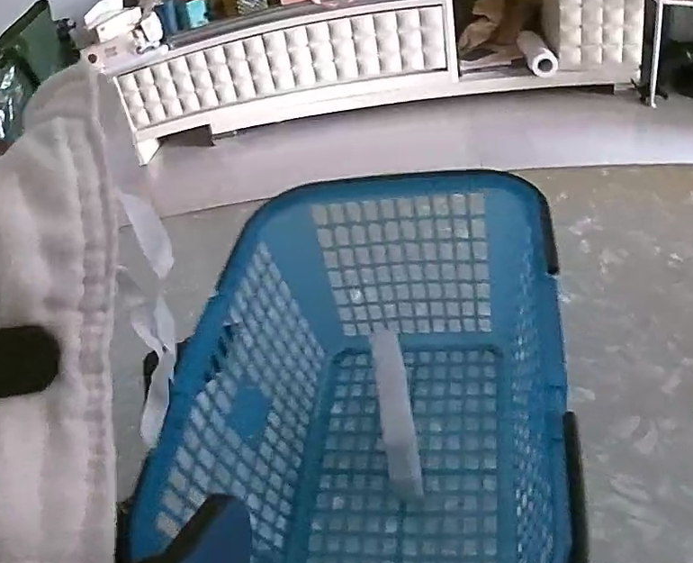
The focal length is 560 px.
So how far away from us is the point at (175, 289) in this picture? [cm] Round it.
Somewhere near 51cm.
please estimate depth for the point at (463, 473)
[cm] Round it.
Roughly 30cm from the viewpoint.
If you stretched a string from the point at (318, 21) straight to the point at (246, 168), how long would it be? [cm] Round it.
Around 46cm, point to point.
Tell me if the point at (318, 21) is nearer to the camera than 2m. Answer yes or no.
yes
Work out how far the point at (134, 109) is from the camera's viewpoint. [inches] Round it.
The point at (134, 109) sits about 65in away.
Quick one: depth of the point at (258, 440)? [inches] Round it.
The point at (258, 440) sits about 11in away.
